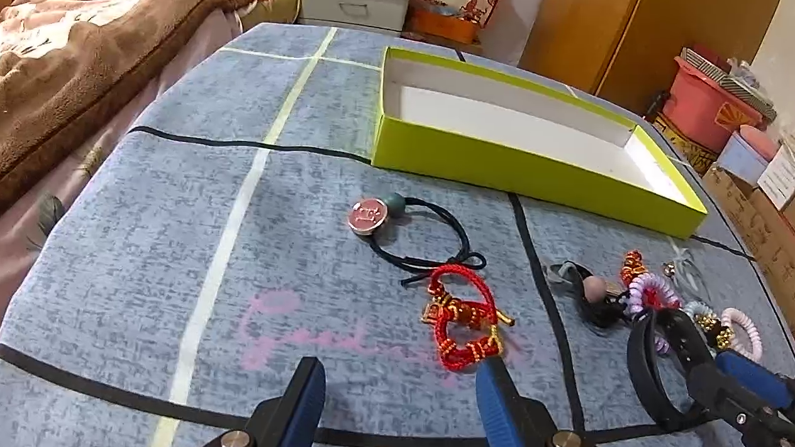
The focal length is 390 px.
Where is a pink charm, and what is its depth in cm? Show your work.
Pixel: (367, 215)
Endpoints: (352, 230), (381, 200)
Size in the image = √((381 - 352)² + (230 - 200)²) = 42 px
Real size ≈ 2.1 cm
Distance from the camera = focal length · real size / size in the image = 390 · 2.1 / 42 = 19.5 cm
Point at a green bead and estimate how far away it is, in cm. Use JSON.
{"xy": [395, 204], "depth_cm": 19.4}
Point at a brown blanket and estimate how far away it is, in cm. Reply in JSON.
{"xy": [112, 33], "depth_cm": 45.3}
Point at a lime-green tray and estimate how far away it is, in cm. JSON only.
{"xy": [458, 121], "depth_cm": 28.7}
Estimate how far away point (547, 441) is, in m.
0.077
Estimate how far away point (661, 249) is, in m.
0.247
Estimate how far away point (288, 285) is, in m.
0.157
